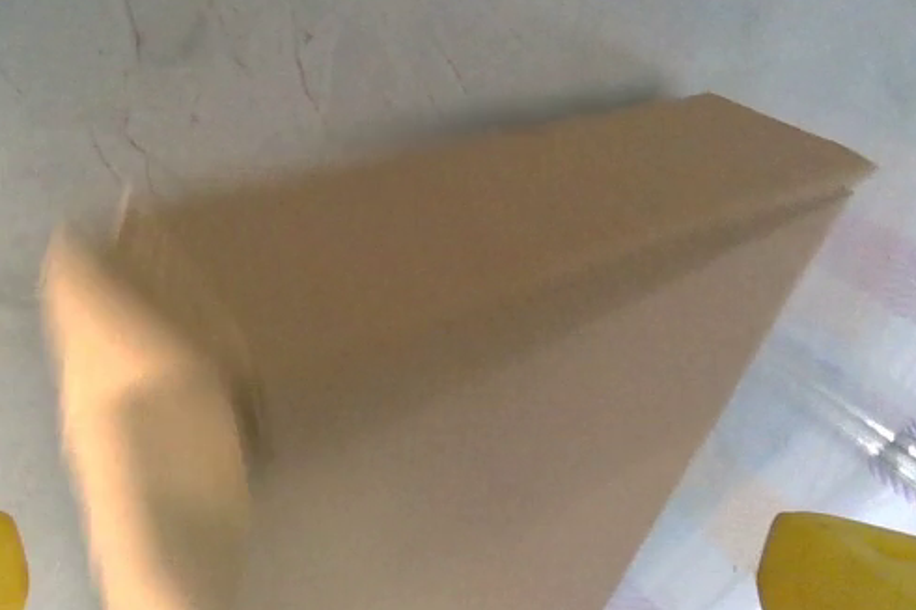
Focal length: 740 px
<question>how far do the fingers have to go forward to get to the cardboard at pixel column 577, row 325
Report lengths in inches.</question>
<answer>1.1 inches</answer>
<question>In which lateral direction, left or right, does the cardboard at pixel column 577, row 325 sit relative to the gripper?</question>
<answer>right</answer>
